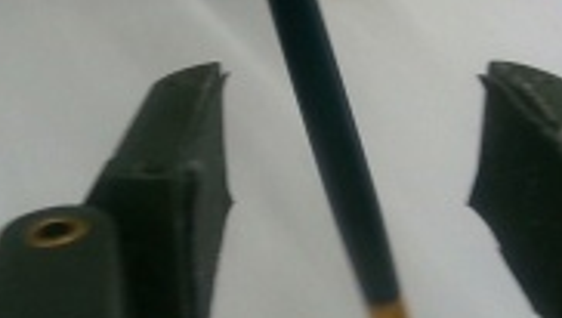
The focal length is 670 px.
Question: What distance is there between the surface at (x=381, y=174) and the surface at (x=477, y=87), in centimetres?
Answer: 8.3 centimetres.

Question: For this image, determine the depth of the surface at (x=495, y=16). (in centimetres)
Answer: 32.8 centimetres.

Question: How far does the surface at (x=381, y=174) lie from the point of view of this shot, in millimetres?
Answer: 225 millimetres.

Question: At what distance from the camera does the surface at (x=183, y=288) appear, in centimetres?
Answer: 8.1 centimetres.

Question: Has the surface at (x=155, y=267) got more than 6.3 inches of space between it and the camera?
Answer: No.

